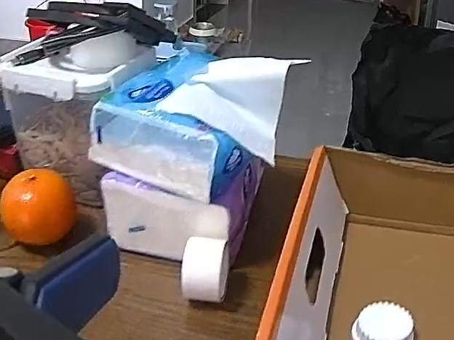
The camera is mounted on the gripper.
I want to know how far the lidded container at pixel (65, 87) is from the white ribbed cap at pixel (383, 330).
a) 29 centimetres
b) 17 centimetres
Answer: a
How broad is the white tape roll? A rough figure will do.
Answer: 3 centimetres
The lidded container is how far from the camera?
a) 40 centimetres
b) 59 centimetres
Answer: a
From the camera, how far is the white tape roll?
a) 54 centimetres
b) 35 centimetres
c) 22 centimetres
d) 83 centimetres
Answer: b
